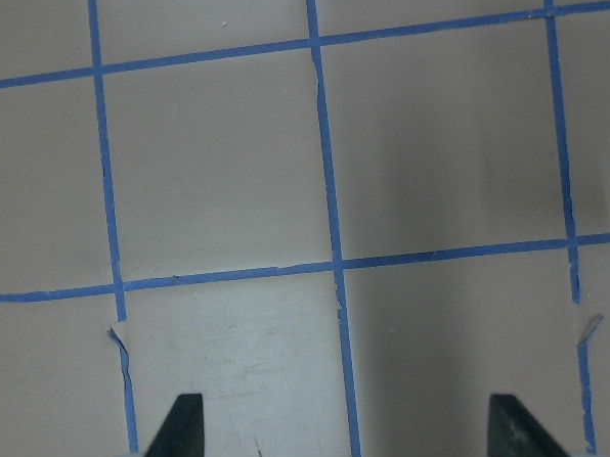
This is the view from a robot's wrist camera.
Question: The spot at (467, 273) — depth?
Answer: 19.4 in

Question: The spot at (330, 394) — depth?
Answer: 19.8 in

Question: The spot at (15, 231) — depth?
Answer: 20.8 in

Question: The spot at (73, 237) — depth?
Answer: 20.6 in

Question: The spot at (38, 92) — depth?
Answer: 20.8 in

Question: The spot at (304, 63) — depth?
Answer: 19.9 in

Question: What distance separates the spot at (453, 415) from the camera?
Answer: 19.4 in

